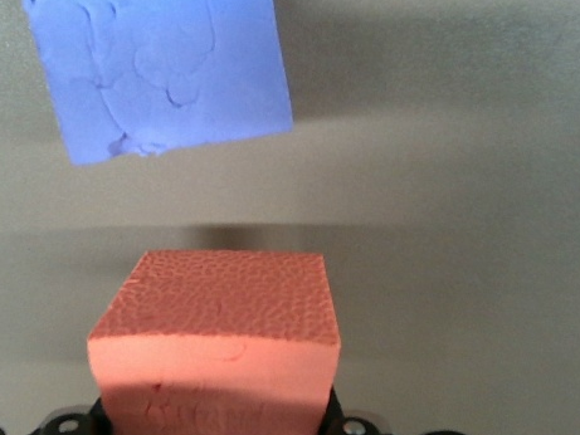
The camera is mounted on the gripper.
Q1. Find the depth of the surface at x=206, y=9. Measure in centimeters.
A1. 11.6

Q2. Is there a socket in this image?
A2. no

